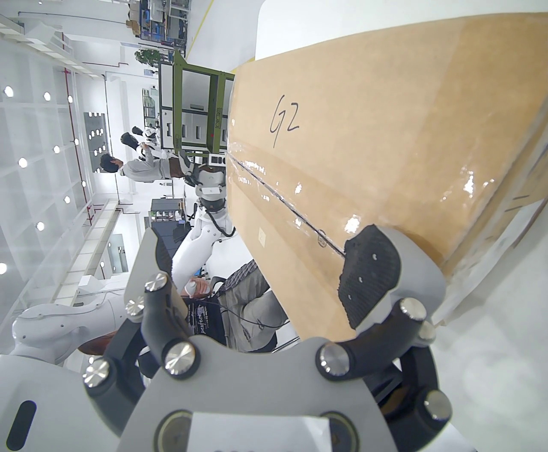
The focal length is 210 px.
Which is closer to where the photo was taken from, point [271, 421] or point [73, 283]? Point [271, 421].
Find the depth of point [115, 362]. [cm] ~6.2 centimeters.
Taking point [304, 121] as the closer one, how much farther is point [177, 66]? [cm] ~119.5 centimeters.
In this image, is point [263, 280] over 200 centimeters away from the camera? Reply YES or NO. NO.
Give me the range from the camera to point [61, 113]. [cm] ~477.9 centimeters.
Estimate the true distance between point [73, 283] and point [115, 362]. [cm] ~640.4 centimeters.
